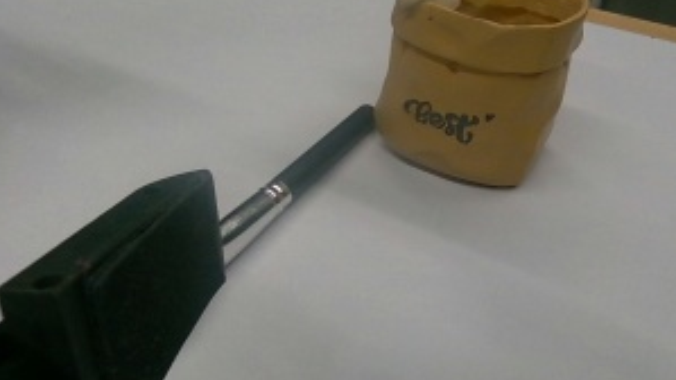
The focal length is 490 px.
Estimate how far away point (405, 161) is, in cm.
23.2
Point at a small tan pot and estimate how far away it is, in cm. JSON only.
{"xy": [473, 84], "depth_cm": 18.6}
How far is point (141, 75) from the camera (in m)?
0.282
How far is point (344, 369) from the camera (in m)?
0.150
